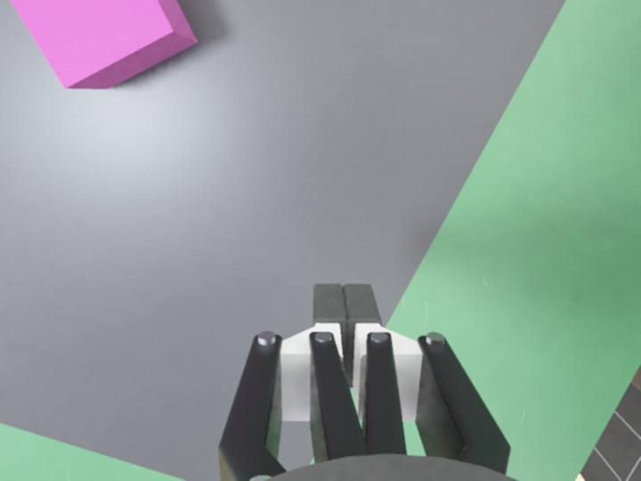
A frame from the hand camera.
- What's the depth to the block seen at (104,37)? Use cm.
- 17.1 centimeters
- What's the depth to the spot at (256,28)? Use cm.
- 20.5 centimeters
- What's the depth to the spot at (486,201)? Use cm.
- 23.5 centimeters
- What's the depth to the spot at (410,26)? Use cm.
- 20.6 centimeters
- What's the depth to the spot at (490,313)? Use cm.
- 25.8 centimeters
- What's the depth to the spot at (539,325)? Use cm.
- 26.1 centimeters
